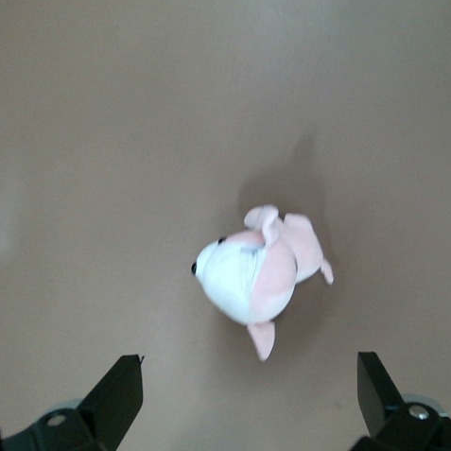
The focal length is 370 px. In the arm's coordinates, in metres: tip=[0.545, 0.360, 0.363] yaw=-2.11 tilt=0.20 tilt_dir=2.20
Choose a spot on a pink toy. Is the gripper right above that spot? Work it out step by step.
Pink toy: at (249, 271)
Where the gripper would land: (278, 218)
Offset right in the image ≈ -0.028 m
Offset up in the image ≈ -0.048 m
Image right, in the arm's axes = (cos(yaw), sin(yaw)) = (cos(-2.11), sin(-2.11)) = (-0.513, -0.858)
Image up, in the arm's axes = (-sin(yaw), cos(yaw)) = (0.858, -0.513)
Move = offset right × image right + offset up × image up = -0.028 × (-0.513, -0.858) + (-0.048) × (0.858, -0.513) = (-0.027, 0.049) m
New position = tip + move = (0.545, 0.360) + (-0.027, 0.049) = (0.518, 0.409) m
Distance to move = √((-0.027)² + 0.049²) = 0.056 m
Lined up (within 0.02 m)? 0.056 ≥ 0.02, so no
